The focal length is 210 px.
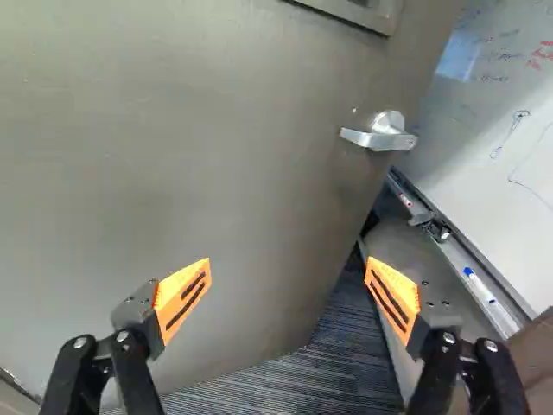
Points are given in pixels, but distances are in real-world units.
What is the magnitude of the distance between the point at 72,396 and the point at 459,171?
3.409 ft

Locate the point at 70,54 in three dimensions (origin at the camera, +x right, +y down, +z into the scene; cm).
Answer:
(-23.7, -17.8, 21.7)

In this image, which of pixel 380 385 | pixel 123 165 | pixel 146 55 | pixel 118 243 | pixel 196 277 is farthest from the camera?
pixel 380 385

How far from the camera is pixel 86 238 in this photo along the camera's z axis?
336 mm

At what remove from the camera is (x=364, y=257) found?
4.958ft

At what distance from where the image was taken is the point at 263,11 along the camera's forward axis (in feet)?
0.858

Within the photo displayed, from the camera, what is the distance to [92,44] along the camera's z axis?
219 millimetres

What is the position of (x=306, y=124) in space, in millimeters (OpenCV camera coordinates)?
(40, -164, 373)

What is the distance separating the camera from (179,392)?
31.71 inches

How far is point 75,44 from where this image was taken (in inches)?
8.41

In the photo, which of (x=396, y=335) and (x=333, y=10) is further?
(x=396, y=335)

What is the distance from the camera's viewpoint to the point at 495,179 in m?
0.617

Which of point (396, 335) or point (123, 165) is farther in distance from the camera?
point (396, 335)

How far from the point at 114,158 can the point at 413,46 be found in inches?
20.77

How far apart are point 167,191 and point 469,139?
0.992 metres

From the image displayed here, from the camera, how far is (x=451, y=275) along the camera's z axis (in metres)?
0.847

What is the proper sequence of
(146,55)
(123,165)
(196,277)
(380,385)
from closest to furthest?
(196,277) < (146,55) < (123,165) < (380,385)

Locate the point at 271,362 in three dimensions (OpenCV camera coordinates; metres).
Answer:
(-0.058, 0.681, 0.947)

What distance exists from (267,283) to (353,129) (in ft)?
1.495

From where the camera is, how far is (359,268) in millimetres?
1511

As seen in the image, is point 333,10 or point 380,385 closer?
point 333,10

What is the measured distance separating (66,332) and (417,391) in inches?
25.70

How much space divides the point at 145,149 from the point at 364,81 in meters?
0.380
